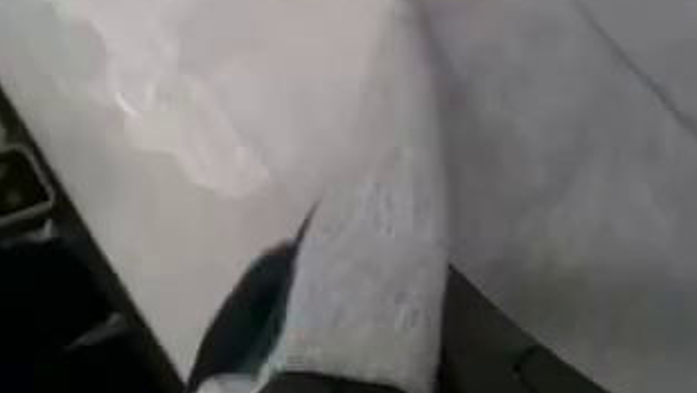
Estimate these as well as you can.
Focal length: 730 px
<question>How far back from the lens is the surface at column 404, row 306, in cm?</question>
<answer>8.4 cm.</answer>
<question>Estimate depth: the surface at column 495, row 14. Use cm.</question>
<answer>24.7 cm.</answer>
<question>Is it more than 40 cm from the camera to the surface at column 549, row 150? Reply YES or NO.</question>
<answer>NO.</answer>
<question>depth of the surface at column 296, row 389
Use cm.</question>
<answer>6.5 cm.</answer>
